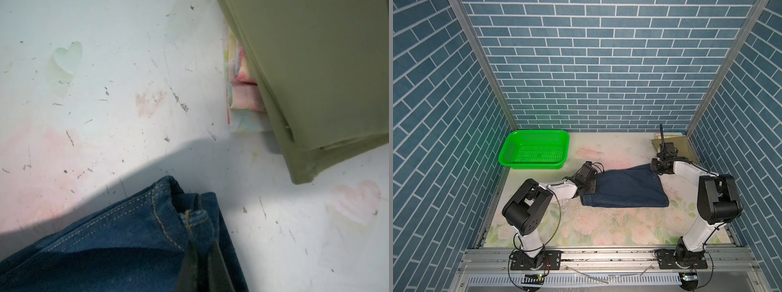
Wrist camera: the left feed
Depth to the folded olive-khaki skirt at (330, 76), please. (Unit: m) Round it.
about 0.10 metres
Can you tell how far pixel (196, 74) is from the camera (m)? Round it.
about 0.16 metres
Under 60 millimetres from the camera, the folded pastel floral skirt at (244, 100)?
no
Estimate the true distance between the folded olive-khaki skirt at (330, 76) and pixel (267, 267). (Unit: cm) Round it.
about 14 centimetres
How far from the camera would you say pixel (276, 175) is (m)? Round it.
about 0.14 metres
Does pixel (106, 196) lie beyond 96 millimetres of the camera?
yes
